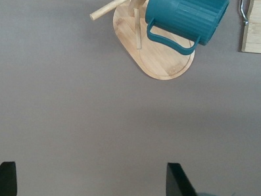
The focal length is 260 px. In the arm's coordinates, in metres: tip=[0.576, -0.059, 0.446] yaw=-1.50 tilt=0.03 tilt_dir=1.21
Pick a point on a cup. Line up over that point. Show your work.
Cup: pixel (187, 7)
Spot straight below the gripper: (107, 93)
Gap right in the picture ≈ 0.114 m
Gap up in the picture ≈ 0.143 m
Picture right, in the arm's axes = (cos(yaw), sin(yaw)) = (cos(-1.50), sin(-1.50)) = (0.071, -0.997)
Picture up, in the arm's axes = (-sin(yaw), cos(yaw)) = (0.997, 0.071)
Move = gap right × picture right + gap up × picture up = 0.114 × (0.071, -0.997) + 0.143 × (0.997, 0.071) = (0.151, -0.104) m
Goal = tip + move = (0.576, -0.059) + (0.151, -0.104) = (0.727, -0.163) m
Distance to move = √(0.151² + (-0.104)²) = 0.183 m
Already lined up (within 0.02 m)? 0.183 ≥ 0.02, so no
